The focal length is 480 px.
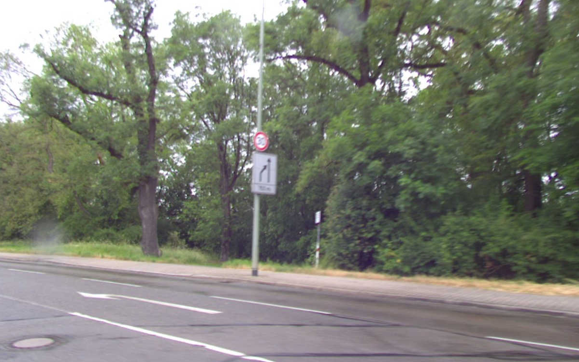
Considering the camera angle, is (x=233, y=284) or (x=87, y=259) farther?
(x=87, y=259)

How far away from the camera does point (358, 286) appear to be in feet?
40.2

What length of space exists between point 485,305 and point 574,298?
6.56ft

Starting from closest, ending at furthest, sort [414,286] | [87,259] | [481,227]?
1. [414,286]
2. [481,227]
3. [87,259]

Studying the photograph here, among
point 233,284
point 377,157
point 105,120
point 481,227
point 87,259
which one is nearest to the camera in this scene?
point 233,284

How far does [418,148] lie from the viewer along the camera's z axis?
559 inches

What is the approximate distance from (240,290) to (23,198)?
1395 inches

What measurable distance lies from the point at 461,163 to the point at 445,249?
10.5 ft

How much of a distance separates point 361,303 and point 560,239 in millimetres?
6310

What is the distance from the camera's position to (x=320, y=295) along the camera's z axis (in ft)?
36.0

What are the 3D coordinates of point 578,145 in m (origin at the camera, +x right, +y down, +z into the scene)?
(7.98, -0.93, 13.71)

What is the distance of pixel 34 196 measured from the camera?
40.0 metres

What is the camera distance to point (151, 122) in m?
27.0

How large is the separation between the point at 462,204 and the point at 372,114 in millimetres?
4335

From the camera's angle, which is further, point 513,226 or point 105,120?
point 105,120

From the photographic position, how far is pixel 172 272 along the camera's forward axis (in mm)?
16858

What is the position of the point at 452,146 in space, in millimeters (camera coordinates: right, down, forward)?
(5077, -1042, 15341)

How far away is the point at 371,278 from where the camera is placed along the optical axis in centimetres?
1395

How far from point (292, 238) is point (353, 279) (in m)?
25.1

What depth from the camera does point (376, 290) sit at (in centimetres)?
1160

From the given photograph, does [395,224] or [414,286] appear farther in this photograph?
[395,224]

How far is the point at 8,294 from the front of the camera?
961cm

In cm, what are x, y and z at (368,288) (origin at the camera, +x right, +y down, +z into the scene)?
(196, 261, 1187)
